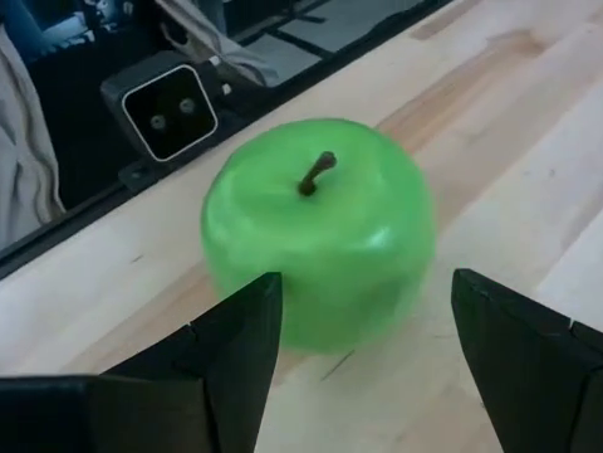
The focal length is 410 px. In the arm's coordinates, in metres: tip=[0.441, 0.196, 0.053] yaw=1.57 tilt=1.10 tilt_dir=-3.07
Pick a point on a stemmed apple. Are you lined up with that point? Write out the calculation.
Stemmed apple: at (318, 233)
Going straight down, the gripper lands at: (381, 332)
Offset right in the image: about -0.014 m
Offset up in the image: about 0.014 m
Image right, in the arm's axes = (cos(yaw), sin(yaw)) = (cos(1.57), sin(1.57)) = (0.001, 1.000)
Image up, in the arm's axes = (-sin(yaw), cos(yaw)) = (-1.000, 0.001)
Move = offset right * image right + offset up * image up = -0.014 * (0.001, 1.000) + 0.014 * (-1.000, 0.001) = (-0.014, -0.014) m
Target = tip + move = (0.441, 0.196) + (-0.014, -0.014) = (0.427, 0.182) m
Distance to move = sqrt((-0.014)^2 + (-0.014)^2) = 0.01980 m
Lined up (within 0.02 m)? 0.01980 < 0.02, so yes
